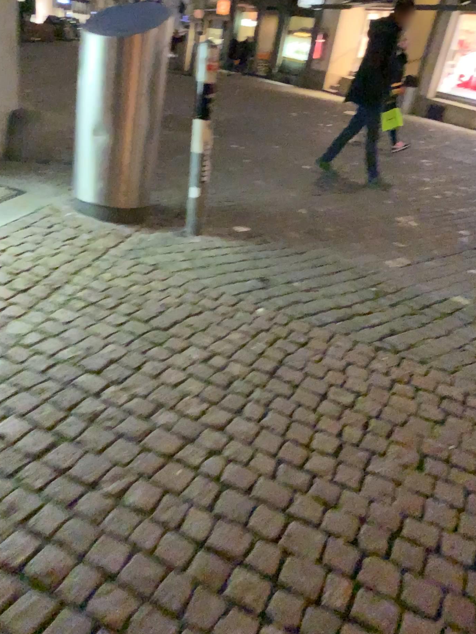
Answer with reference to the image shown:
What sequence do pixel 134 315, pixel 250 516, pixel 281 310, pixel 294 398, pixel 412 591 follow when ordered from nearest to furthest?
pixel 412 591 < pixel 250 516 < pixel 294 398 < pixel 134 315 < pixel 281 310

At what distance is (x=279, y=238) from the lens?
3.91 metres

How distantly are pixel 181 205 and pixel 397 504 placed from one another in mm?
2927

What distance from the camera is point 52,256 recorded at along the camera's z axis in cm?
293

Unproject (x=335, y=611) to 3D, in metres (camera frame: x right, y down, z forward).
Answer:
(0.24, 0.73, 1.37)

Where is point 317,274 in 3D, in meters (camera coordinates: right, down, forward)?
(0.49, -0.26, 3.39)

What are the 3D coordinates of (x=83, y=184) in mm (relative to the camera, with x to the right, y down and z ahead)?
(-955, -817, 3371)

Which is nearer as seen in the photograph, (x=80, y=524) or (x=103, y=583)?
(x=103, y=583)

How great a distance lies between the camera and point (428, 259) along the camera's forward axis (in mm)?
3989

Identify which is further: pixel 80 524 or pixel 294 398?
pixel 294 398

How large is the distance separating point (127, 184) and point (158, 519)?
95.8 inches

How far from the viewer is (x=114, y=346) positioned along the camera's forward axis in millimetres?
2278

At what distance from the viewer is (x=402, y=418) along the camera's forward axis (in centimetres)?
216

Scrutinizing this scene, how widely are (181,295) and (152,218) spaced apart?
3.85ft

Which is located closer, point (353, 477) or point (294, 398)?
point (353, 477)

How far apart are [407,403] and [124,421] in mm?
1153

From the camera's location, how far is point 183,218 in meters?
3.76

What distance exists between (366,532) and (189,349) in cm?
106

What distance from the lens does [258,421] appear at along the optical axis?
6.59 feet

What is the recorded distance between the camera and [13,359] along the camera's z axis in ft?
6.85

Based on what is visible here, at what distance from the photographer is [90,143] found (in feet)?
10.7

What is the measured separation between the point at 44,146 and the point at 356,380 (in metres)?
3.42

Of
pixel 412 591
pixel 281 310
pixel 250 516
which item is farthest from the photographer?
pixel 281 310
